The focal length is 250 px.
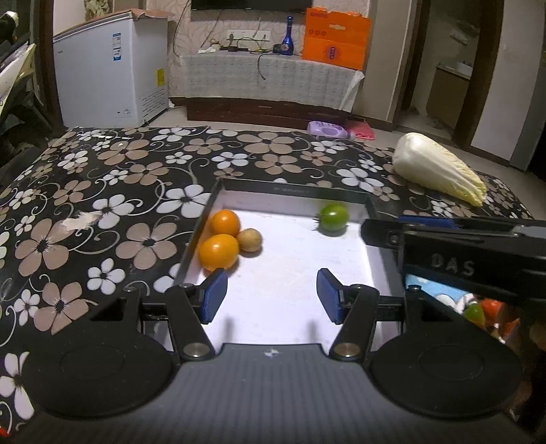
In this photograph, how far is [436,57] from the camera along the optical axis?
237.0 centimetres

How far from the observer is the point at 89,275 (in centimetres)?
20.7

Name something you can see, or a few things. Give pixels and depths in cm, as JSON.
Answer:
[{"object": "cloth-covered cabinet", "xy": [270, 79], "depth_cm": 150.8}, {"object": "napa cabbage", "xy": [440, 169], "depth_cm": 35.4}, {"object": "small tan fruit", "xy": [250, 240], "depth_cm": 24.1}, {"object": "white freezer", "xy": [113, 68], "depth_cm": 124.5}, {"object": "shallow black-rimmed white tray", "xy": [210, 208], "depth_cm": 25.3}, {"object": "green tomato", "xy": [333, 216], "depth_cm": 27.1}]

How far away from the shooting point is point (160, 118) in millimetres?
1786

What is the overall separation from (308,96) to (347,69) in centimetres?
32.9

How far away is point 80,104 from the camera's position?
54.64 inches

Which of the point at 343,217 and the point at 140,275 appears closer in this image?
the point at 140,275

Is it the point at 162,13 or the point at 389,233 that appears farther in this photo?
the point at 162,13

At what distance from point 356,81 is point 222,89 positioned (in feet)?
2.942

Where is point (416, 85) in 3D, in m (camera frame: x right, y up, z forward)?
(1.918, 1.730, 2.698)

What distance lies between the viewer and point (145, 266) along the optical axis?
22.8 cm

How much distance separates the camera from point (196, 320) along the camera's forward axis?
7.5 cm

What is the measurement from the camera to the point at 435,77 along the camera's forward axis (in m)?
2.533

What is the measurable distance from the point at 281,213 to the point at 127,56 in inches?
65.00

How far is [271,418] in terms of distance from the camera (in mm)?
38

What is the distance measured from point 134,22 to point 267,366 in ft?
5.984

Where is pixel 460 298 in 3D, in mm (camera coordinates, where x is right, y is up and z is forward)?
(209, -93, 215)

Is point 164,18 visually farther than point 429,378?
Yes
